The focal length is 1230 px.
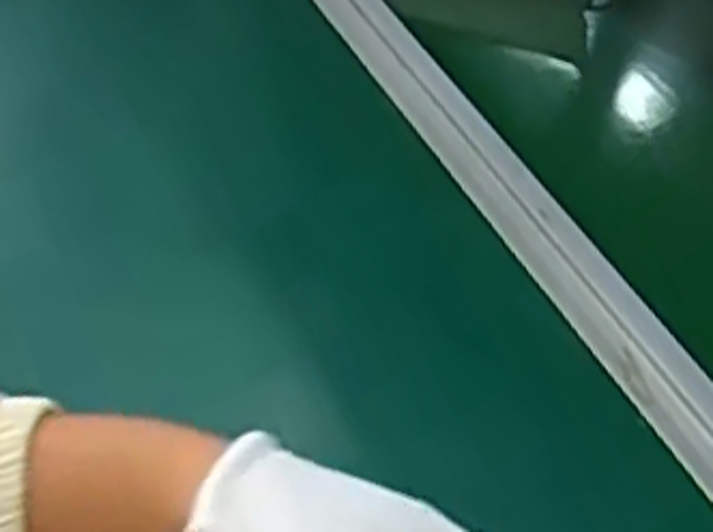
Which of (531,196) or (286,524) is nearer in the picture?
(286,524)

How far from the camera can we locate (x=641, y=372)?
0.56 metres

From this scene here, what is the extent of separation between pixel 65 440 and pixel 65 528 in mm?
30

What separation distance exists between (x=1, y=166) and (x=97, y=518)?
12.12 inches

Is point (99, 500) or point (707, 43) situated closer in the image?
point (99, 500)

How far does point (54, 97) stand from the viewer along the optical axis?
703 mm

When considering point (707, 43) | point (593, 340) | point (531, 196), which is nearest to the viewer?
point (593, 340)

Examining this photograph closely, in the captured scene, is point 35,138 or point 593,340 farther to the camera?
point 35,138

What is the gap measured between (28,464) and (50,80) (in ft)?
1.19

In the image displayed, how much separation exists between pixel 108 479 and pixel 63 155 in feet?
1.04

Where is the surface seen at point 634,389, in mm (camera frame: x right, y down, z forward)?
(128, 57, 563)

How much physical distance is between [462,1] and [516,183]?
0.20 meters

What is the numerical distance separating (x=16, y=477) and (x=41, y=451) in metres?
0.01

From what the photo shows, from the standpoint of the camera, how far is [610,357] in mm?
562

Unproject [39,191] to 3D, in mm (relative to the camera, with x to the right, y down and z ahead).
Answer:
(-168, -40, 669)

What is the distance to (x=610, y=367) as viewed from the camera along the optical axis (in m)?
0.56

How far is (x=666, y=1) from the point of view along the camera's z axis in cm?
119.7

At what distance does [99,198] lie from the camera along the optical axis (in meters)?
0.68

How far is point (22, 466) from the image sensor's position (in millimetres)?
394

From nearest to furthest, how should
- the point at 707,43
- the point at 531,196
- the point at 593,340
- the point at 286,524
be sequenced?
the point at 286,524 < the point at 593,340 < the point at 531,196 < the point at 707,43

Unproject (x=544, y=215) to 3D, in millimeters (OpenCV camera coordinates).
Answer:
(100, -27, 652)

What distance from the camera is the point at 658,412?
0.57m

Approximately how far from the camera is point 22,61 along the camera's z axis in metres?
0.70
